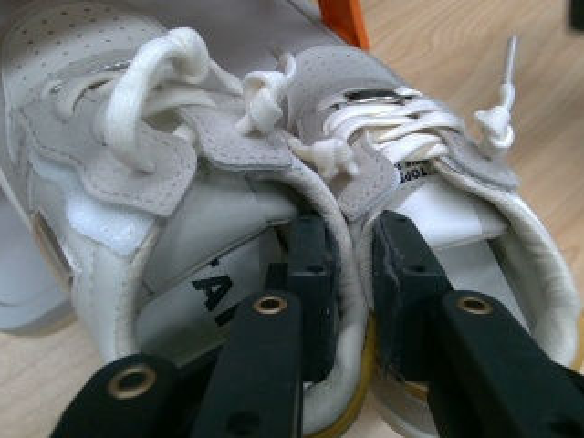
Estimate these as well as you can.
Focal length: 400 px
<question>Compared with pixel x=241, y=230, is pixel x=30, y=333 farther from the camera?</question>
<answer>Yes</answer>
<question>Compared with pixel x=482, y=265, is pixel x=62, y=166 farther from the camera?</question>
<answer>No</answer>
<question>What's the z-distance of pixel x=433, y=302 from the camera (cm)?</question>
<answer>7.5</answer>
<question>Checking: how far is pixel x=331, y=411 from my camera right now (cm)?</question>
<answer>7.9</answer>
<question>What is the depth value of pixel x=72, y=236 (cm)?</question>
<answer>9.0</answer>
